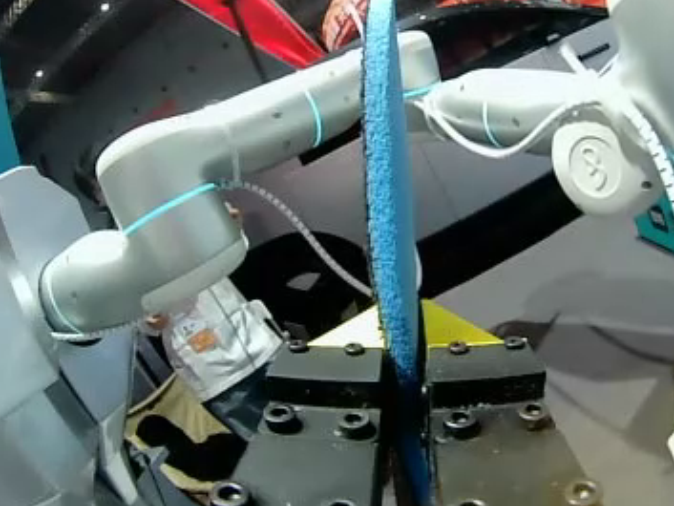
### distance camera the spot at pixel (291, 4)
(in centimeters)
634.8 cm

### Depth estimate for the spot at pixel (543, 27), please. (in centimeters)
216.3 cm

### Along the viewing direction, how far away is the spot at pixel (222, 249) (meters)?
0.429 m

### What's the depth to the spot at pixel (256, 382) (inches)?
54.6 in

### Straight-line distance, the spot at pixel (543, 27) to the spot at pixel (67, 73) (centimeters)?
737.1 cm

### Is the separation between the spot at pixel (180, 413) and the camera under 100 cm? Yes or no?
no

